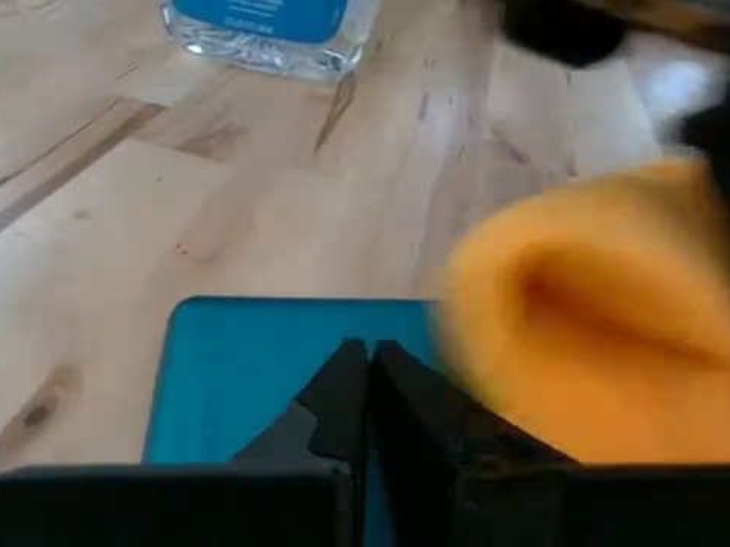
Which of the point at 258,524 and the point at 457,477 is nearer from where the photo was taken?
the point at 258,524

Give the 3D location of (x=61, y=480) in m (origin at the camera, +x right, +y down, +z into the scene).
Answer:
(-0.021, 0.014, 0.032)

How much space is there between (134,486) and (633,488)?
0.035m

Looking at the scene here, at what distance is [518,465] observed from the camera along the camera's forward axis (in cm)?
5.8

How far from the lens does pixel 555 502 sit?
1.53 inches

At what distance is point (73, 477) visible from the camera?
0.032m

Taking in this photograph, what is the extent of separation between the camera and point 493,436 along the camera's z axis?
0.065 meters

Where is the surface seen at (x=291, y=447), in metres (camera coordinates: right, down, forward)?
(-0.009, 0.021, 0.060)

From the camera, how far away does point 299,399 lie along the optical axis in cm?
7.5

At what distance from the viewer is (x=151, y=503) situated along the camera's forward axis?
0.109 ft

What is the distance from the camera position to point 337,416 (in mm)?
69

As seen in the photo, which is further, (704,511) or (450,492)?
(450,492)

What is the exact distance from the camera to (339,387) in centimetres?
7.9

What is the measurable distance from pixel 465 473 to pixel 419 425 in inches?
0.54

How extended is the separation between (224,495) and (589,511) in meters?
0.026

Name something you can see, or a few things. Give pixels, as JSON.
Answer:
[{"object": "cloth", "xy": [598, 320]}]
